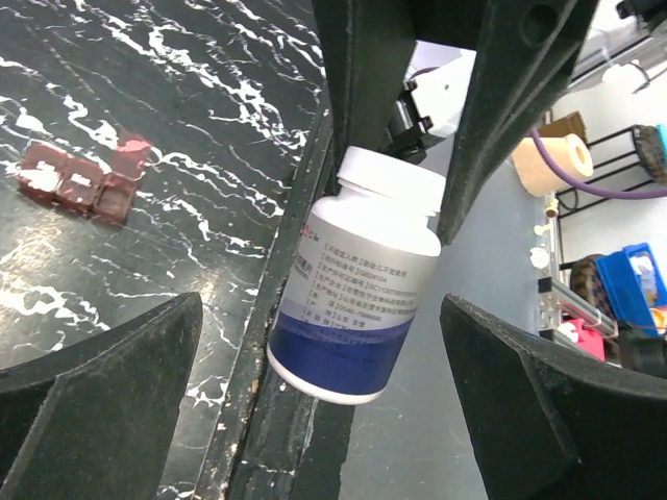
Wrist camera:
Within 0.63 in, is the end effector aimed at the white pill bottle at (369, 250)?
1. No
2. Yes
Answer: 1
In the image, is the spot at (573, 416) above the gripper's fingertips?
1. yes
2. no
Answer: 2
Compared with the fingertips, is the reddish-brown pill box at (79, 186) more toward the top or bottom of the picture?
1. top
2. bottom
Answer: 1
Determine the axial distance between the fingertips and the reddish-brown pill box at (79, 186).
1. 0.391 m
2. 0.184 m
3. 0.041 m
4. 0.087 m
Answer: 2
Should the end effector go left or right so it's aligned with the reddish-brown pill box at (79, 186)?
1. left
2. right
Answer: 1
